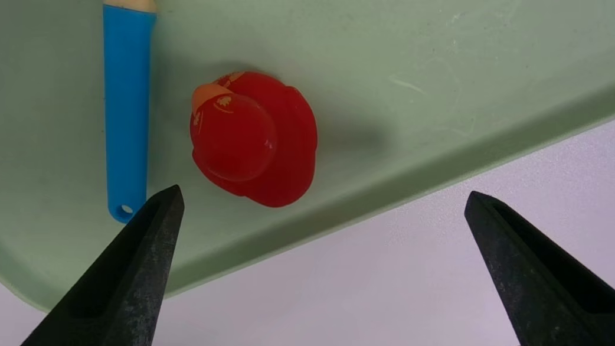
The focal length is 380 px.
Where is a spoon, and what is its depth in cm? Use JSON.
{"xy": [125, 112], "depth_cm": 12.9}
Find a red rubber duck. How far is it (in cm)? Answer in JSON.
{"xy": [254, 139], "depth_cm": 11.4}
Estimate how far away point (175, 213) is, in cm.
11.6
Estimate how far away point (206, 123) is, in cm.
11.2
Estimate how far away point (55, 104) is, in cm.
14.3
